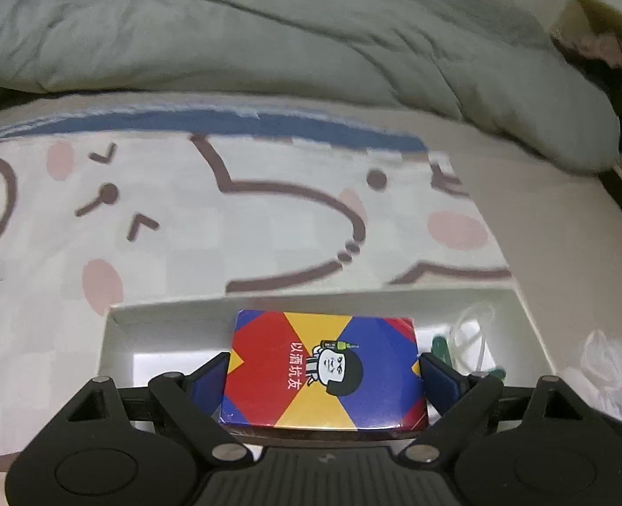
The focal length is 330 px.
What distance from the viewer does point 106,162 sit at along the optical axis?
22.7 cm

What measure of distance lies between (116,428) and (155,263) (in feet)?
0.545

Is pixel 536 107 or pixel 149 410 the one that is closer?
pixel 149 410

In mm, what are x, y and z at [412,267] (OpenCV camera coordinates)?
(88, 11, 274)

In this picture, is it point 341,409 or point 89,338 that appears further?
point 89,338

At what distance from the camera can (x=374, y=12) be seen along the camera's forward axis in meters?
0.418

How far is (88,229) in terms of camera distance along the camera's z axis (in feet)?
0.670

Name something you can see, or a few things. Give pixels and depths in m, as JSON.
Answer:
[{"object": "colourful card pack", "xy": [324, 367], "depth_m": 0.132}, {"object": "cartoon-print cloth", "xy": [239, 224], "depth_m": 0.246}]

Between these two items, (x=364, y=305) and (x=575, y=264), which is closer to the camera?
(x=364, y=305)

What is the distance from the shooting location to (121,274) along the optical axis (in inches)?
7.79

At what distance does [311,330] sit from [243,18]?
0.441 meters

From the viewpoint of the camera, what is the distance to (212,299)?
0.153 m

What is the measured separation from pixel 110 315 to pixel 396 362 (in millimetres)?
136

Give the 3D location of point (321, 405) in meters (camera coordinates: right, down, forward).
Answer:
(0.004, 0.060, 0.119)

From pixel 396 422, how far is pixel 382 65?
50.1 cm

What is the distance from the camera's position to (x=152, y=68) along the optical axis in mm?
346

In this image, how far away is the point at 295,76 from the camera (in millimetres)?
411

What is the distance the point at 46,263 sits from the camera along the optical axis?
18.0 centimetres
